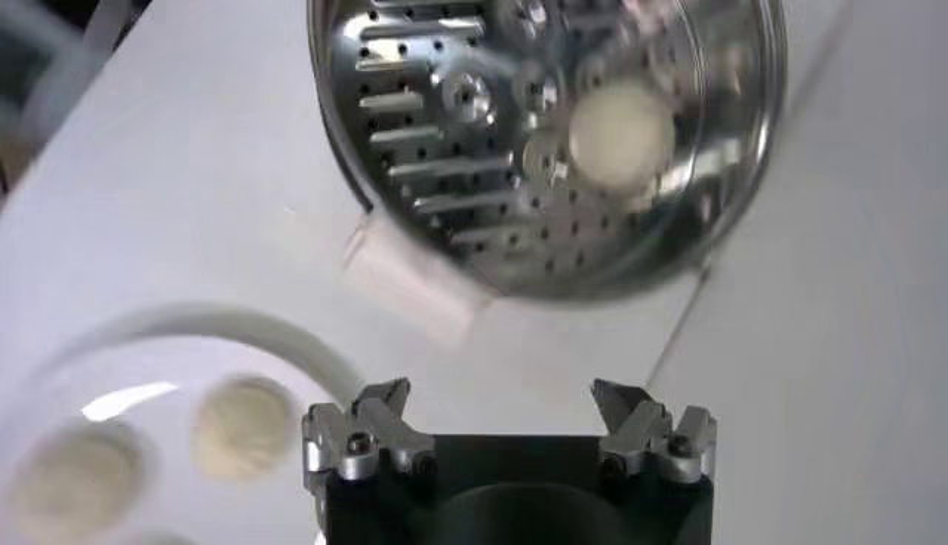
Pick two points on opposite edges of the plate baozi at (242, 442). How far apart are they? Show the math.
Physical size ≈ 9.1 cm
Edges: (242, 379), (242, 479)
Size in the image = 479 - 379 = 100 px
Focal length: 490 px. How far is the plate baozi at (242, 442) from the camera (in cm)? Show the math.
Distance from the camera = focal length × physical size / size in the image = 490 × 9.1 / 100 = 44.6 cm
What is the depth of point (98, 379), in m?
0.392
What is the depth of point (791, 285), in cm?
58.2
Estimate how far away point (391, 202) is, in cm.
32.1
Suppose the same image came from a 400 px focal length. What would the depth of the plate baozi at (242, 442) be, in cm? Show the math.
Distance from the camera = focal length × physical size / size in the image = 400 × 9.1 / 100 = 36.4 cm
